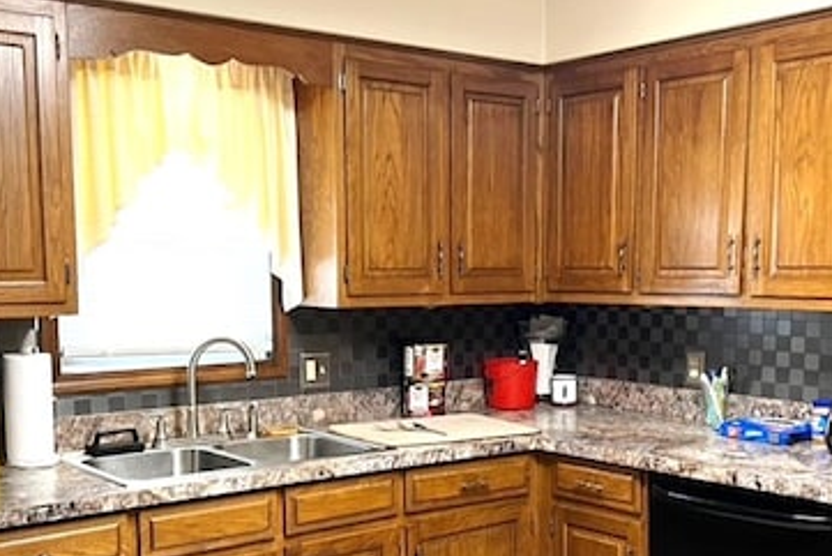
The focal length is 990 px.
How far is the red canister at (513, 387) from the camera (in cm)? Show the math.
Opposite edges: (510, 356), (510, 412)
True size ≈ 22.3 cm
Size in the image = 412 − 356 = 56 px
Depth = focal length × true size / size in the image = 990 × 22.3 / 56 = 394.2 cm
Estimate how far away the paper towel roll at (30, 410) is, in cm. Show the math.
Opposite edges: (26, 352), (31, 469)
True size ≈ 32.7 cm
Size in the image = √((31 − 26)² + (469 − 352)²) = 117 px
Depth = focal length × true size / size in the image = 990 × 32.7 / 117 = 276.7 cm
